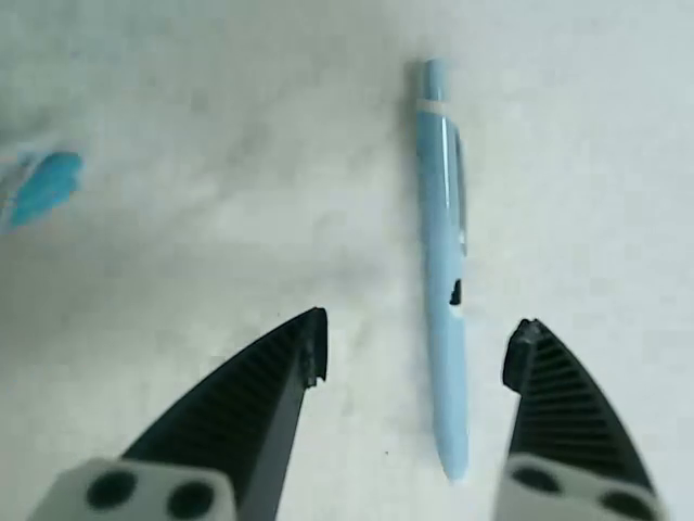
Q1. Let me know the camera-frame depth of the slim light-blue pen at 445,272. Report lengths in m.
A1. around 0.157 m

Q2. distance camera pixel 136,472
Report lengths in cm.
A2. around 7.6 cm

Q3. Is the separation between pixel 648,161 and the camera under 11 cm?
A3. nope

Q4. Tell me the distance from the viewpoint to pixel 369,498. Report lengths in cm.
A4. around 18.9 cm

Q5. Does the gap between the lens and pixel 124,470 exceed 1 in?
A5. yep

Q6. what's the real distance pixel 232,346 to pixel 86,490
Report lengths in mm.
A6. around 95 mm

